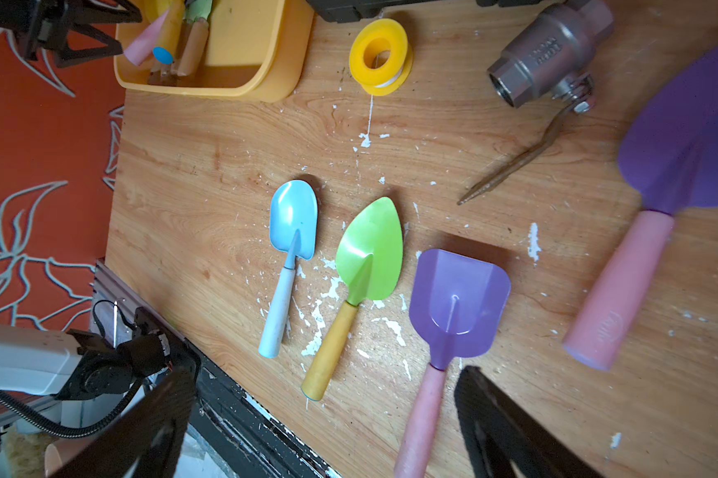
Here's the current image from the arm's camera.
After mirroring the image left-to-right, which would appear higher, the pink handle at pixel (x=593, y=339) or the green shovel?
The green shovel
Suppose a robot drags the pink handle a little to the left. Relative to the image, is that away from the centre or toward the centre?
Toward the centre
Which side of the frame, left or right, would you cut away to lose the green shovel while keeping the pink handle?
Left
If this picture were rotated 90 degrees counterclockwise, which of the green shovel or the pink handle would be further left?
The green shovel
